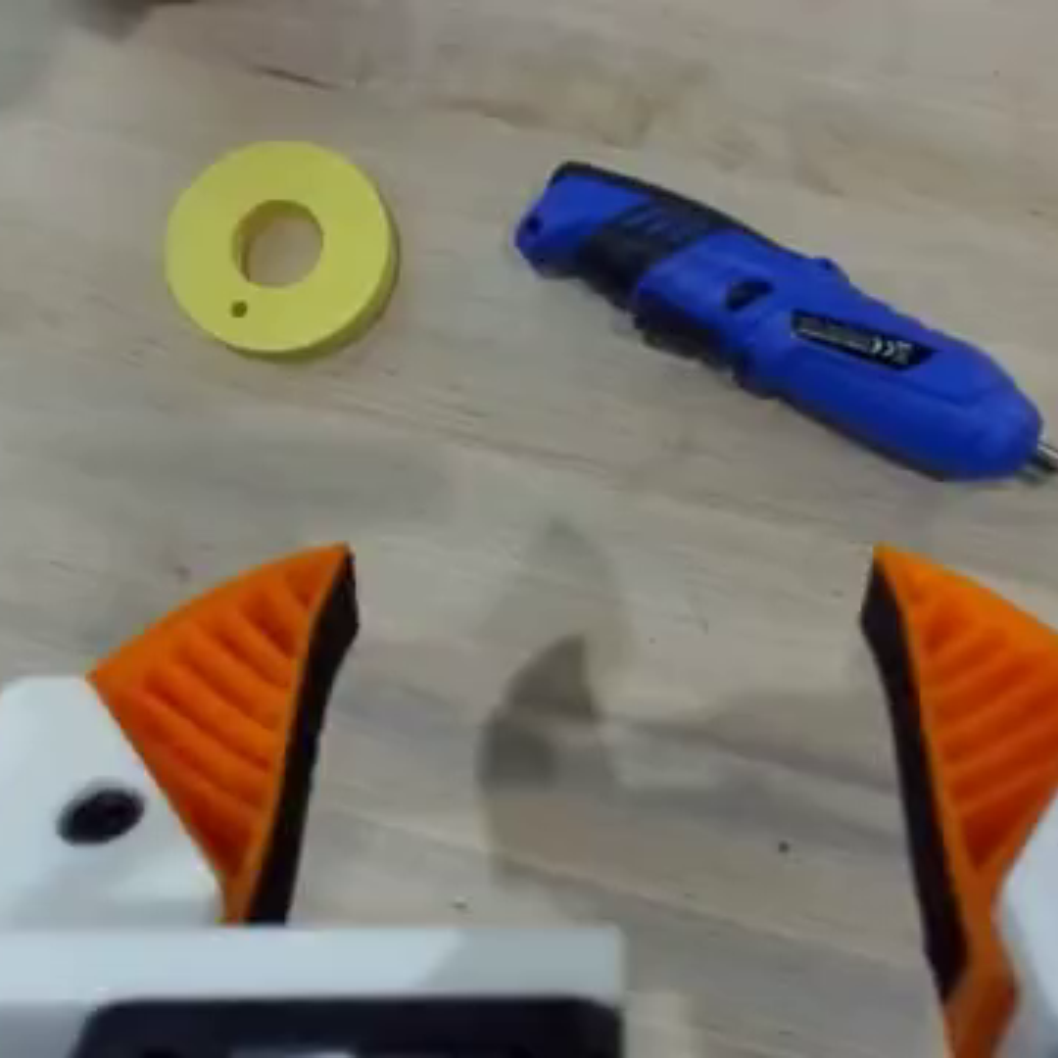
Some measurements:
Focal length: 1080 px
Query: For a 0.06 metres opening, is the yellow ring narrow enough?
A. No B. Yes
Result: A
